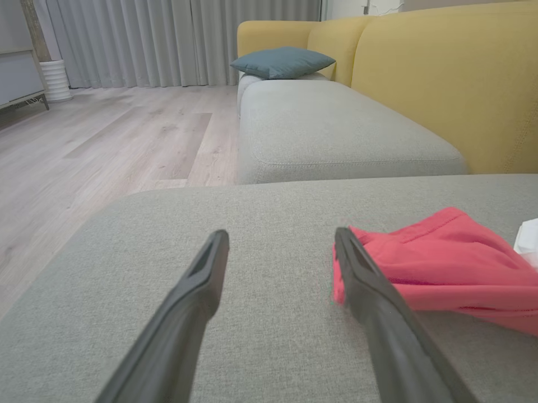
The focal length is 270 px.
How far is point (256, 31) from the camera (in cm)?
245.1
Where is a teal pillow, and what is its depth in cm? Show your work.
Pixel: (283, 63)
Endpoints: (230, 65), (334, 60)
Apparent size = sqrt((334 - 230)^2 + (65 - 60)^2) = 104 px
True size ≈ 64.7 cm
Distance = focal length * true size / apparent size = 270 * 64.7 / 104 = 168.0 cm
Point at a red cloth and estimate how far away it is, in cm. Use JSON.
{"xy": [455, 270], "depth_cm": 20.4}
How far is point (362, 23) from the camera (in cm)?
141.5
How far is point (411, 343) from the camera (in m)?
0.06
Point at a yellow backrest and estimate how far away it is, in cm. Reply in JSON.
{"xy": [510, 74], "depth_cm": 58.3}
